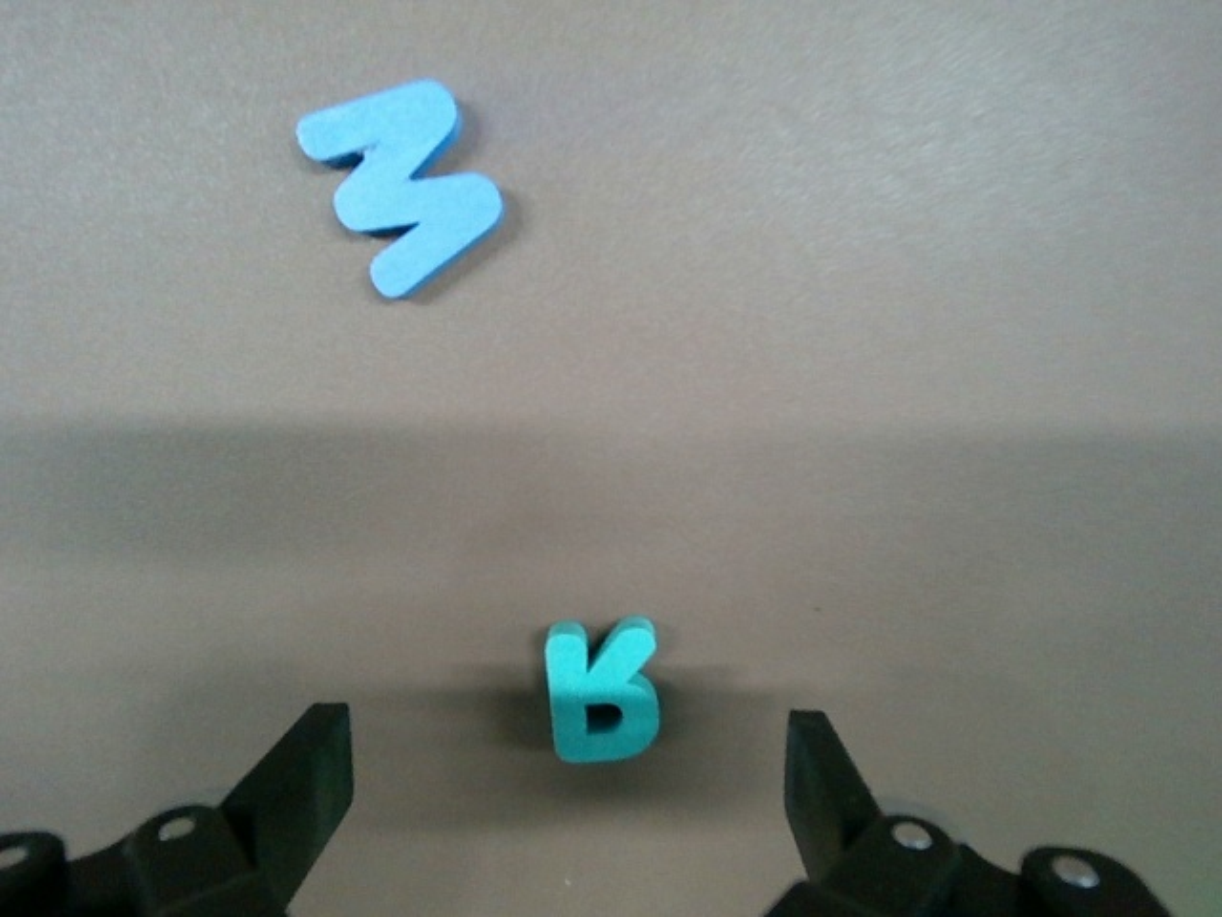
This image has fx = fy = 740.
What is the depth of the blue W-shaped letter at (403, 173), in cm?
13.7
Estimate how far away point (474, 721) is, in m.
0.182
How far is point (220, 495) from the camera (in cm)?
16.8
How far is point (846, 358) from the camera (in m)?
0.164
